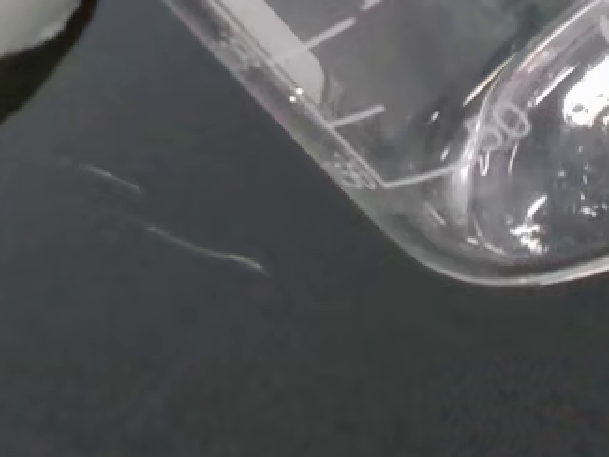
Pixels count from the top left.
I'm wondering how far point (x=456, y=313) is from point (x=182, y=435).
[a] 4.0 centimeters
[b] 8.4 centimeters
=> [b]
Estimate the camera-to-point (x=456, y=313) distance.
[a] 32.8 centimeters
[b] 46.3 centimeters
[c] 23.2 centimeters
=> [a]
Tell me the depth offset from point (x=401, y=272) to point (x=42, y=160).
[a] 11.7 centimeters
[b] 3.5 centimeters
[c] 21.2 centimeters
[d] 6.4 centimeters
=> [a]
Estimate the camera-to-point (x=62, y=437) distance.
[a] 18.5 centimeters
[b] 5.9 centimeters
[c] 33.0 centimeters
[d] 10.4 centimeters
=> [c]
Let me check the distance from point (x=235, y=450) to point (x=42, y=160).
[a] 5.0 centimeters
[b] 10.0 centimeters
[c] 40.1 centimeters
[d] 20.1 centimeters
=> [d]
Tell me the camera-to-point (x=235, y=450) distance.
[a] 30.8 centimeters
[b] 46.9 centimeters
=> [a]
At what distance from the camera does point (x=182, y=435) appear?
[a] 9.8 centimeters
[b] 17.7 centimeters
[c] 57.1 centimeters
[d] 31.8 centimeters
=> [d]
